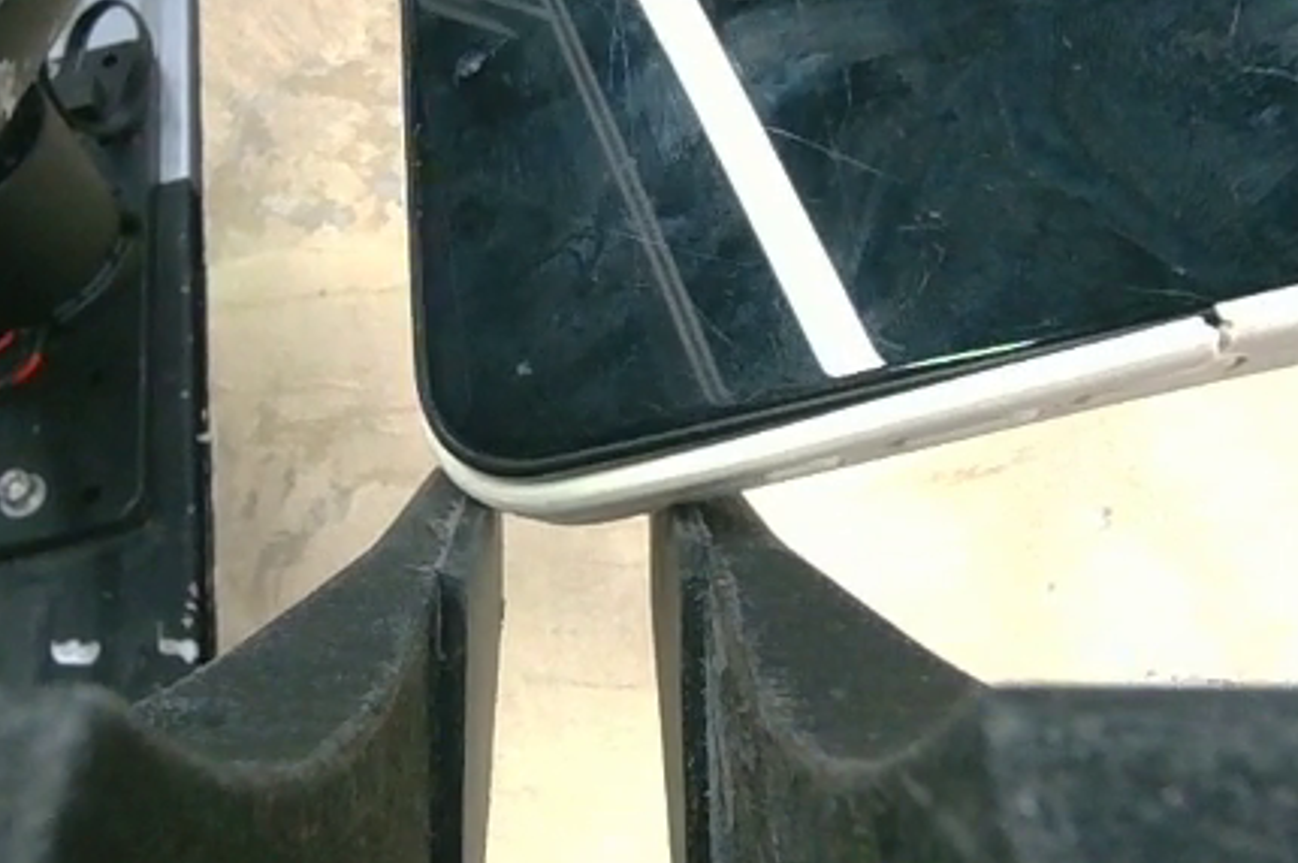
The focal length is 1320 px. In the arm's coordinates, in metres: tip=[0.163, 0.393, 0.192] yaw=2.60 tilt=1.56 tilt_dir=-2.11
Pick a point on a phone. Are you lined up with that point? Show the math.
Phone: at (1006, 79)
Spot straight below the gripper: (578, 459)
Gap right in the picture ≈ 0.044 m
Gap up in the picture ≈ -0.001 m
Picture right, in the arm's axes = (cos(yaw), sin(yaw)) = (cos(2.60), sin(2.60)) = (-0.857, 0.516)
Picture up, in the arm's axes = (-sin(yaw), cos(yaw)) = (-0.516, -0.857)
Move = gap right × picture right + gap up × picture up = 0.044 × (-0.857, 0.516) + (-0.001) × (-0.516, -0.857) = (-0.037, 0.024) m
Goal = tip + move = (0.163, 0.393) + (-0.037, 0.024) = (0.126, 0.417) m
Distance to move = √((-0.037)² + 0.024²) = 0.044 m
Lined up (within 0.02 m)? 0.044 ≥ 0.02, so no
